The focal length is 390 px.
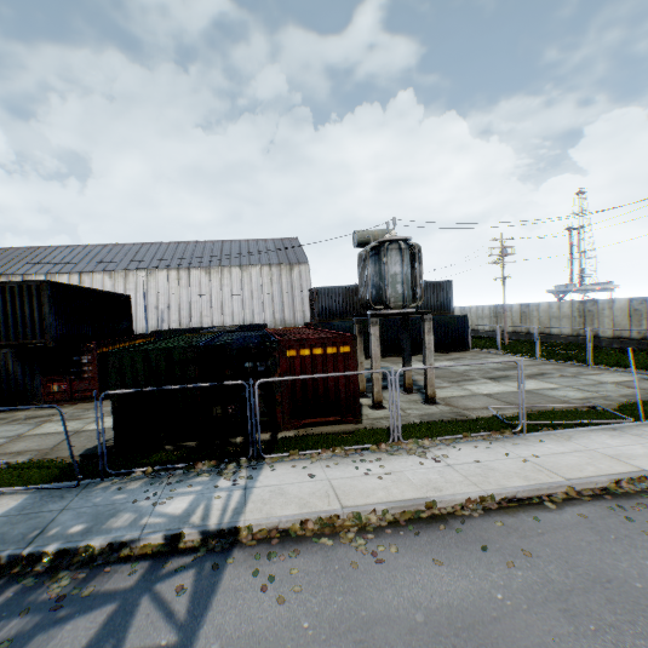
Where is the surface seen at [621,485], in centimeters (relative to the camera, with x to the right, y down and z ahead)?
(618, 337, 842)

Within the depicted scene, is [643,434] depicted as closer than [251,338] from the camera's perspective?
Yes

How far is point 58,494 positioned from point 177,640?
18.5 ft

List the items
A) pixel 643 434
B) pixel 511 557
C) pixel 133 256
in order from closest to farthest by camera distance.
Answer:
1. pixel 511 557
2. pixel 643 434
3. pixel 133 256

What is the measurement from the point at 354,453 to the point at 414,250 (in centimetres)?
920

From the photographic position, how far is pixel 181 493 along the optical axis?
8.30 m

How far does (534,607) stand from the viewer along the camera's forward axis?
203 inches

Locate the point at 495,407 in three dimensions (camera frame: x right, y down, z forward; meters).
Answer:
(6.19, 3.05, 14.41)

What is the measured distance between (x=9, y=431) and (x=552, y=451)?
18.1 metres

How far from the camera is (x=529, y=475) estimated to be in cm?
866

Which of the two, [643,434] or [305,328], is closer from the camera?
[643,434]

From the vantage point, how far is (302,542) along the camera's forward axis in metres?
6.72

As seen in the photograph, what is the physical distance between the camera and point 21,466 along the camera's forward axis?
10.2 metres

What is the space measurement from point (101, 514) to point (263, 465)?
370cm

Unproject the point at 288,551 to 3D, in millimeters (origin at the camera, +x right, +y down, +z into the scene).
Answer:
(-609, 3853, 6452)

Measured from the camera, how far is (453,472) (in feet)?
29.2

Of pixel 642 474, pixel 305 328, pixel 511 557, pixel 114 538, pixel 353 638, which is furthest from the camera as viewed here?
pixel 305 328

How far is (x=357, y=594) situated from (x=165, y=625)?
2622 mm

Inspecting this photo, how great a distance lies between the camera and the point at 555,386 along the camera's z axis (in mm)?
17401

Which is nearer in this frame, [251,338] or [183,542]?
[183,542]

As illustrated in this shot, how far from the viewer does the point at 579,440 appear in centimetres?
1072

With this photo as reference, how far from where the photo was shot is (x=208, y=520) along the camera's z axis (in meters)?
7.16

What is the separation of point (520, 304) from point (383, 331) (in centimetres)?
1695
